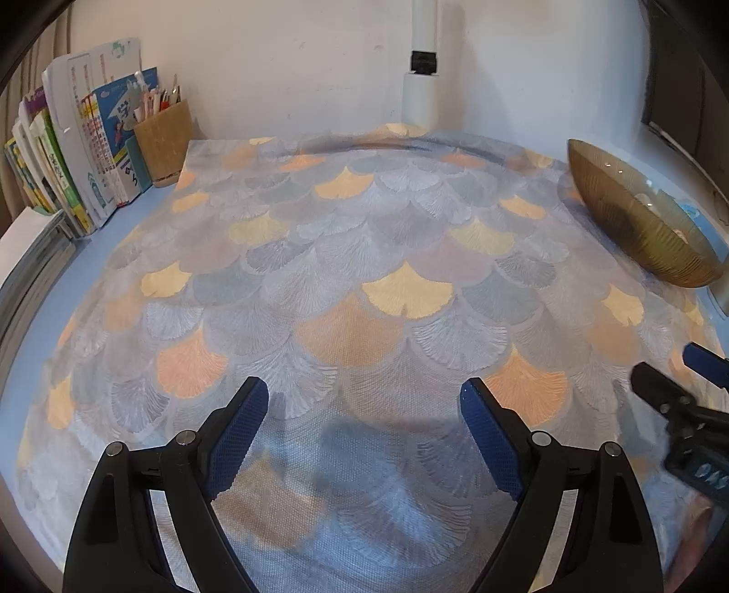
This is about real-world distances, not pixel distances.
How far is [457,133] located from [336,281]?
254 millimetres

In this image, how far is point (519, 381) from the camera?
130 millimetres

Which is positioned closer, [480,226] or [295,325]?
[295,325]

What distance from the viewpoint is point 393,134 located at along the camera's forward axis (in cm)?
27.7

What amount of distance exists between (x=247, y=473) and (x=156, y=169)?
44.0cm

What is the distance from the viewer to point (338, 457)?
11.0 centimetres

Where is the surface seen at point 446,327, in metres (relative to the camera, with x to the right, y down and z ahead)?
(0.049, 0.013, 0.155)

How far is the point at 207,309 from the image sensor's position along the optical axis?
165 mm

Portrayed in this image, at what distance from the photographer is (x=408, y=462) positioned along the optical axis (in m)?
0.108

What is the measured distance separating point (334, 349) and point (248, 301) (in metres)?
0.068

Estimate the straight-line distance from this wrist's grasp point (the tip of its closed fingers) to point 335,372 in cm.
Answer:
1.5

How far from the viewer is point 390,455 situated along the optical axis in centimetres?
11.1

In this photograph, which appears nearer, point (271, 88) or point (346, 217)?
point (346, 217)

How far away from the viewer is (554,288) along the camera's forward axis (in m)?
0.173

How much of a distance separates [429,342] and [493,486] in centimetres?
8.4

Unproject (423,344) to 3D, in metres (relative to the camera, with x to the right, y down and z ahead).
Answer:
(0.034, 0.021, 0.148)

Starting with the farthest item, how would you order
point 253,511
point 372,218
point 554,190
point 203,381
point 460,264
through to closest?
point 554,190 → point 372,218 → point 460,264 → point 203,381 → point 253,511

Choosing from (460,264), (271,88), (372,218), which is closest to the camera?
(460,264)

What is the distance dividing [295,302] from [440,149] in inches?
9.92

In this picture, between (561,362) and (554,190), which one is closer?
(561,362)

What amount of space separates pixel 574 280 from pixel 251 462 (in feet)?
0.825

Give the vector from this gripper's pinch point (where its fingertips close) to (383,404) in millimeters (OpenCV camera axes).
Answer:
(11, 13, -4)

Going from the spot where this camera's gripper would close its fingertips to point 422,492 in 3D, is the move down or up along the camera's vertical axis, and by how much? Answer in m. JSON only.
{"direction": "down", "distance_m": 0.046}

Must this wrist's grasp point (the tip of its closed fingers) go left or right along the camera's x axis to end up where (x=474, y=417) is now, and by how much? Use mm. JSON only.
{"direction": "right", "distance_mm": 45}

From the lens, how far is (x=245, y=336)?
0.501 feet

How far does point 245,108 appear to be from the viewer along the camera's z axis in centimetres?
33.2

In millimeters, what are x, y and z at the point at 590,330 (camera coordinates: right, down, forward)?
(160, 18, 147)
